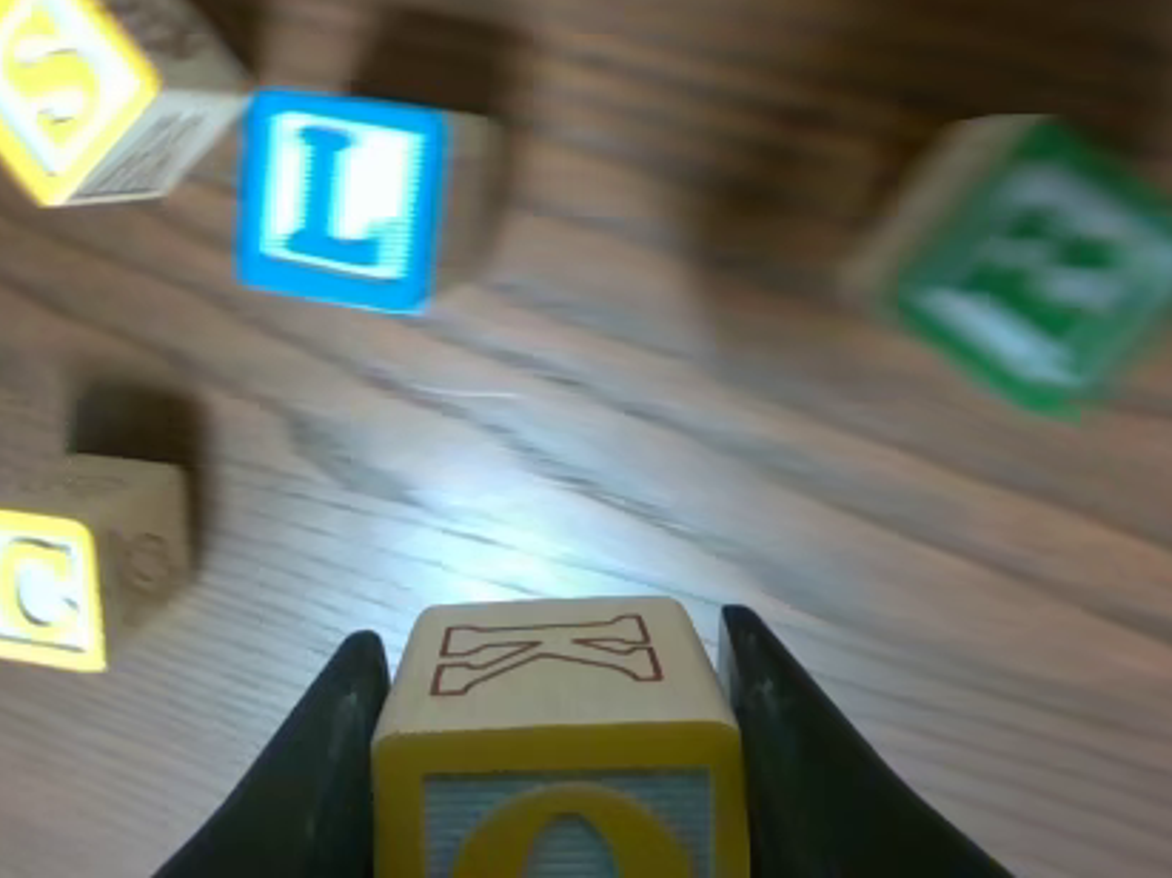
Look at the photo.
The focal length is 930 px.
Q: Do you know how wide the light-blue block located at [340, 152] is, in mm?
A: About 31 millimetres, judging by the image.
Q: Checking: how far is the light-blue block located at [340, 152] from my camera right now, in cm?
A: The camera is 13.5 centimetres from the light-blue block located at [340, 152].
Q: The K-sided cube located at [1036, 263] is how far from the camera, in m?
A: That's 0.117 metres.
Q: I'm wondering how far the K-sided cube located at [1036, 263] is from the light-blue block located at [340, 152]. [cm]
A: I get 9.5 centimetres.
